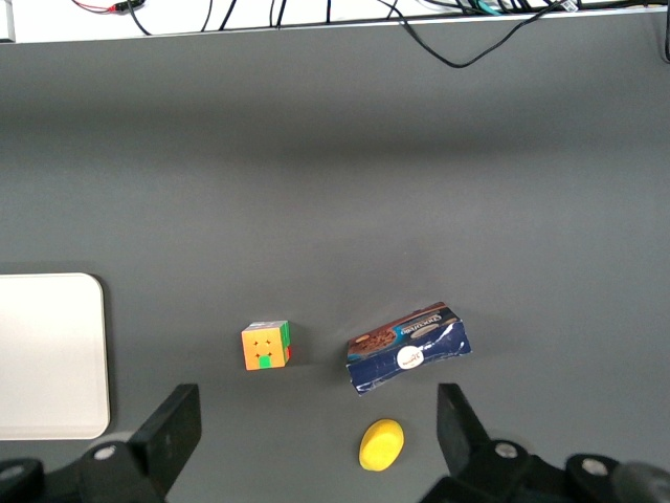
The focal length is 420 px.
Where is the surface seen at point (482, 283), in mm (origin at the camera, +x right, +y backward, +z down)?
(209, -618, 52)

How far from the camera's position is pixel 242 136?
615mm

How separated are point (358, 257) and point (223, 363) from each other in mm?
262

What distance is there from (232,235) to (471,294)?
14.48 inches

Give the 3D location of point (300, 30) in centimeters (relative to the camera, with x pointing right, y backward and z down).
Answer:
(-5.9, -60.4, -31.5)

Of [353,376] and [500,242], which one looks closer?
[353,376]

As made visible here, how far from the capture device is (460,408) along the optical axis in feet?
0.40

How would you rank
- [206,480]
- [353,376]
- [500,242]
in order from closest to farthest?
[353,376] → [500,242] → [206,480]

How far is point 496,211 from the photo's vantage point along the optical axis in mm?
611

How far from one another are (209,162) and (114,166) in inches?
5.64

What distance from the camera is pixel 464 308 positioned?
62.1cm

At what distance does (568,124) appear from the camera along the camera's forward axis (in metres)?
0.60

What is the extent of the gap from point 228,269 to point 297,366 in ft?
0.59

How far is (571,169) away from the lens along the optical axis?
60.8cm

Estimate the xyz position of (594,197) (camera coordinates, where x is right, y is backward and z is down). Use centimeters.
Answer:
(36.8, -60.9, -7.4)

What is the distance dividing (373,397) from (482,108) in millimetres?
458

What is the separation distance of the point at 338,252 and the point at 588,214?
1.212ft

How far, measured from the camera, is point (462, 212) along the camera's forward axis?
61.2 cm

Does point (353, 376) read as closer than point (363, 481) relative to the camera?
Yes

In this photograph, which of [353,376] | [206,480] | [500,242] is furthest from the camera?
[206,480]

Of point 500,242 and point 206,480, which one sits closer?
point 500,242

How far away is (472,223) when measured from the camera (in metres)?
0.61

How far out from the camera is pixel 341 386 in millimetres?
631
